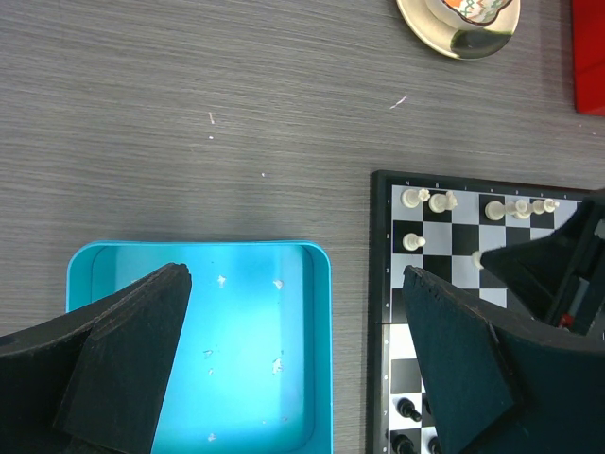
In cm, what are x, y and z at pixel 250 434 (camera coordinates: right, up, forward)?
(-4.5, -17.7, 31.8)

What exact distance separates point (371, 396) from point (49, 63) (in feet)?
1.302

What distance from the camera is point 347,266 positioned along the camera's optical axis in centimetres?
34.9

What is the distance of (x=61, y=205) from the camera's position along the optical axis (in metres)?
0.294

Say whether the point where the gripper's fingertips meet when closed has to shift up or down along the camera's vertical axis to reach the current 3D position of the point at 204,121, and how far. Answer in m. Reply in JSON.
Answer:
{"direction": "up", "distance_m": 0.113}

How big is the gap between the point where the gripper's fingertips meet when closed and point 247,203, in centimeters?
19.1

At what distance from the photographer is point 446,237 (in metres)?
0.358

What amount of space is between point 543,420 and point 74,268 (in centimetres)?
27.6

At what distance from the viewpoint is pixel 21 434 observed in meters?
0.063

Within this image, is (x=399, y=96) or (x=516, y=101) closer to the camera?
(x=399, y=96)

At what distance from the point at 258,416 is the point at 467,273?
0.772 ft

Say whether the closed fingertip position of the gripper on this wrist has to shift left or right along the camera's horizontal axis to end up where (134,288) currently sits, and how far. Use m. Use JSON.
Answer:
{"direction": "left", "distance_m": 0.047}

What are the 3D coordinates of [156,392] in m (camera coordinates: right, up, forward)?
(-0.046, -0.051, 0.115)

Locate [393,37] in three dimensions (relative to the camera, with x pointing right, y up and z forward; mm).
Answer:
(93, 197, 378)

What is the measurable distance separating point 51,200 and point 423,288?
296mm

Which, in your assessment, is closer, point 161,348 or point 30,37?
point 161,348

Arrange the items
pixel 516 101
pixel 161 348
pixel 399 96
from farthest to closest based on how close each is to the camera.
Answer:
1. pixel 516 101
2. pixel 399 96
3. pixel 161 348

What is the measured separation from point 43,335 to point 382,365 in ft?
1.004

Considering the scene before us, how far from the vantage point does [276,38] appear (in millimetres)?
347

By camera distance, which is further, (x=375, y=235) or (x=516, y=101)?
(x=516, y=101)

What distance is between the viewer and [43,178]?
29.2cm

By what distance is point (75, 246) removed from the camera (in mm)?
294

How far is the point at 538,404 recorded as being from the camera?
0.066 meters

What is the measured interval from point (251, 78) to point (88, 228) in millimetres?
192

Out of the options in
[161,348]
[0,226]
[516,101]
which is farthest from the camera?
[516,101]

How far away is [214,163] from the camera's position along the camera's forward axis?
1.068 ft

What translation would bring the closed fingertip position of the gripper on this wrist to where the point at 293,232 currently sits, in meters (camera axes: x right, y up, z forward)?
(-0.006, 0.015, 0.189)
